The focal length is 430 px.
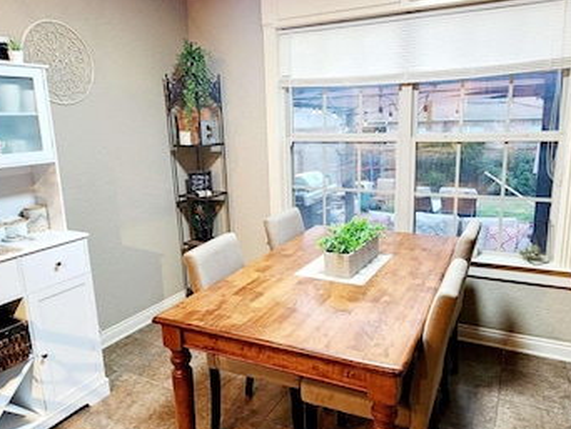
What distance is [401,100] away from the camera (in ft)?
9.44

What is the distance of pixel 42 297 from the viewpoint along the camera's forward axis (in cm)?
214

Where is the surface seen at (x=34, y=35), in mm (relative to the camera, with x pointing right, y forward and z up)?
(-1407, 2469, 1003)

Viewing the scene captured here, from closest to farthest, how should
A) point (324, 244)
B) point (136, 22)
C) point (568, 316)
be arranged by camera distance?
point (324, 244) < point (568, 316) < point (136, 22)

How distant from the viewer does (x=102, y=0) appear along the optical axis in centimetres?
281

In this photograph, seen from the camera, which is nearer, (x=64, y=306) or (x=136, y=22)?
(x=64, y=306)

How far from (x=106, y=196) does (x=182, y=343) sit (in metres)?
1.67

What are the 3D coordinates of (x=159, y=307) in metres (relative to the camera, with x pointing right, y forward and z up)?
(-0.99, 3.46, -0.74)

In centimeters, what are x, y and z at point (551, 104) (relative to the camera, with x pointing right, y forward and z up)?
(158, 252, 65)

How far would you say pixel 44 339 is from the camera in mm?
2164

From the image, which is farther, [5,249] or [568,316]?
[568,316]

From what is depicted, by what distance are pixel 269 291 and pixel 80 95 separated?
1.84 meters

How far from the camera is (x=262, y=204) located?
348 cm

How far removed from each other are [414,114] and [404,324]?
178 cm

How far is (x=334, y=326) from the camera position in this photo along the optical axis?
1513 millimetres

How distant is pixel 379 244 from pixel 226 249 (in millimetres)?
879

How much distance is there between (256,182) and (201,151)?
583 millimetres

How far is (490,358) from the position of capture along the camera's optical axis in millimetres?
2716

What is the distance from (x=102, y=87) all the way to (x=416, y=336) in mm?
2501

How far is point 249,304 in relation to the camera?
1.72 metres

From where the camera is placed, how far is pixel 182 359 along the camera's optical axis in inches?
66.0

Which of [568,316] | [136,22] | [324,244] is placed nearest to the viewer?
[324,244]

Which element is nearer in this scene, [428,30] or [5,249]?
[5,249]
